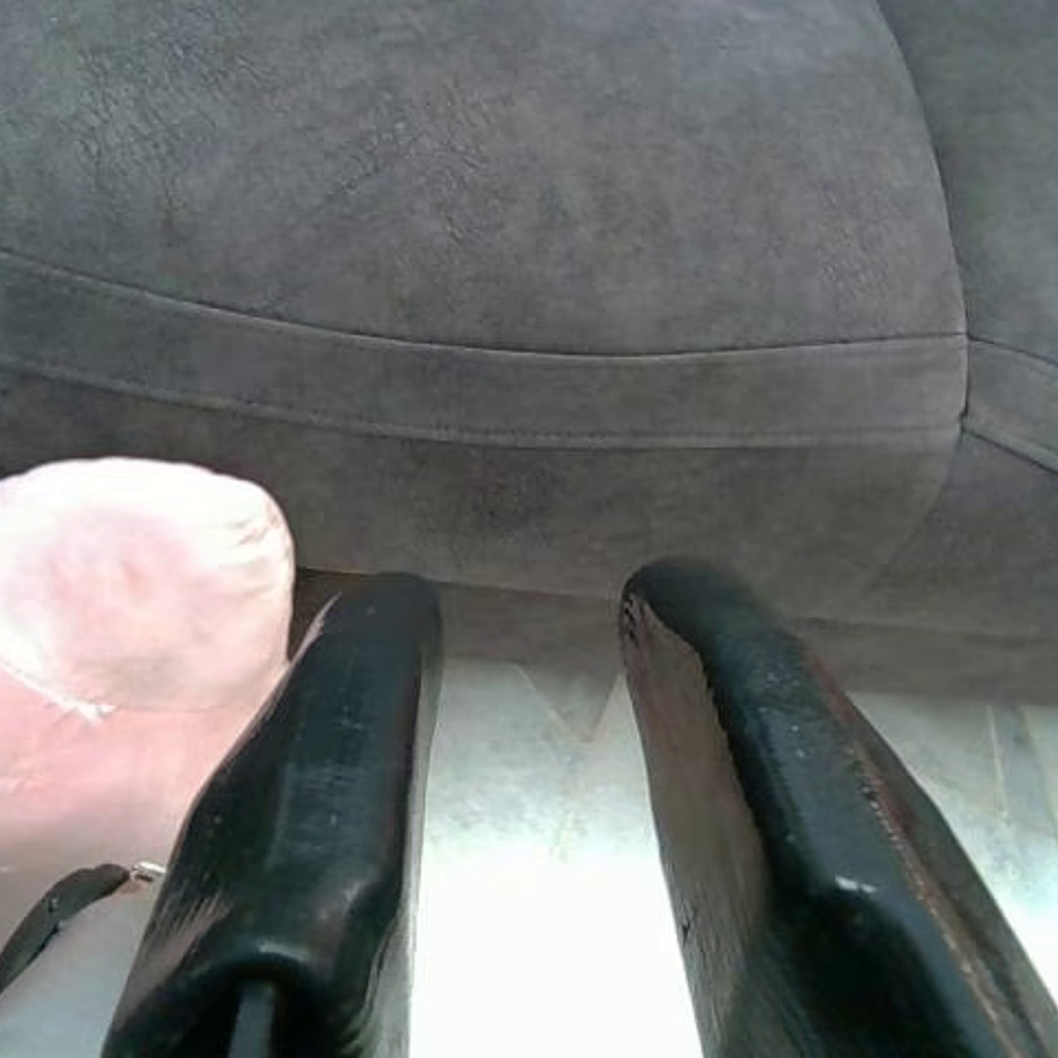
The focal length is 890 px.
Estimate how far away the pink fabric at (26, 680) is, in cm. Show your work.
Real size ≈ 14.2 cm
Edge pixels: (26, 474), (26, 838)
Size in pixels = 838 - 474 = 364 px
Distance from the camera = focal length * real size / size in pixels = 890 * 14.2 / 364 = 34.7 cm
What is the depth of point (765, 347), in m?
0.35
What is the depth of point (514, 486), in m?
0.38
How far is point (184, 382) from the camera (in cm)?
32.9
